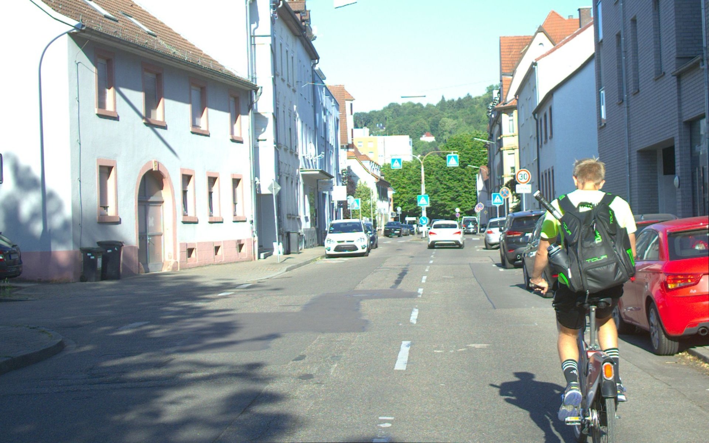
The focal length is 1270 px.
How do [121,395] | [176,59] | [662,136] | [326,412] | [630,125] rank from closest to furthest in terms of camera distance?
[326,412] < [121,395] < [662,136] < [630,125] < [176,59]

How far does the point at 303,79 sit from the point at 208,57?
61.3ft

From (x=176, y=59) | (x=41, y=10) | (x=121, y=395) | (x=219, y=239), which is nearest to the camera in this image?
(x=121, y=395)

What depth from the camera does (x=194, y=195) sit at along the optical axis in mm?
41904

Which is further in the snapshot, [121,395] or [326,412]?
[121,395]

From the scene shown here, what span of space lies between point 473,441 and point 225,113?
3679cm

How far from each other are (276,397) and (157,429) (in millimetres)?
1782

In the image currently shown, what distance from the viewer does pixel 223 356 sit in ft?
48.0

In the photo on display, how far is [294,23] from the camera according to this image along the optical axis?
61.0 metres

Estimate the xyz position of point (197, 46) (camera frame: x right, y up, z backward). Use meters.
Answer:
(-5.74, 6.26, -46.82)

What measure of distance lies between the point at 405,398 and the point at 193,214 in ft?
102

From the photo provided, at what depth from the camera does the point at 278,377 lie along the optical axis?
12.3 m

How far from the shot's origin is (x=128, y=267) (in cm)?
3458

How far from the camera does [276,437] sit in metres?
8.90

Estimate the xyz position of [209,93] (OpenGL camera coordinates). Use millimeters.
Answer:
(-4937, 4242, -43698)

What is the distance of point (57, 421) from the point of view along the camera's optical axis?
1032cm

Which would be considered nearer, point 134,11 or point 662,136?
point 662,136

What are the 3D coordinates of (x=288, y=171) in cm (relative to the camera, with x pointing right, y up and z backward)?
(-263, 190, -5264)

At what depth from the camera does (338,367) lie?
12850 mm

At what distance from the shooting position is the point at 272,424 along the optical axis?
939 centimetres

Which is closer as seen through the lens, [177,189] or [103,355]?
[103,355]

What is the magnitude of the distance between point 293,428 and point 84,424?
1.81 m

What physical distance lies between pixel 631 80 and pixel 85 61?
15.4 metres
